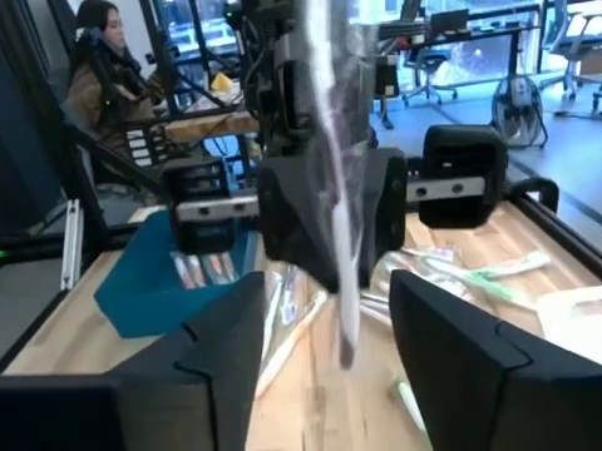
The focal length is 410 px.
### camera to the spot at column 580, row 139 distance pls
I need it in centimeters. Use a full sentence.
The z-distance from the camera to the spot at column 580, row 139 is 312.6 centimeters.

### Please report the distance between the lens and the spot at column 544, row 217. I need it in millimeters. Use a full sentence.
Looking through the camera, the spot at column 544, row 217 is about 600 millimeters away.

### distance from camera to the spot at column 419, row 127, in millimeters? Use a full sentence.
The distance between the lens and the spot at column 419, row 127 is 3729 millimeters.

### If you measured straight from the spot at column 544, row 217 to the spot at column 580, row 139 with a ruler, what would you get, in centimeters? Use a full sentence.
The Euclidean distance from the spot at column 544, row 217 to the spot at column 580, row 139 measures 316.2 centimeters.

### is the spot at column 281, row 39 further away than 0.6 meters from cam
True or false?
false

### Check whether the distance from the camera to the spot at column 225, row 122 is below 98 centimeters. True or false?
false

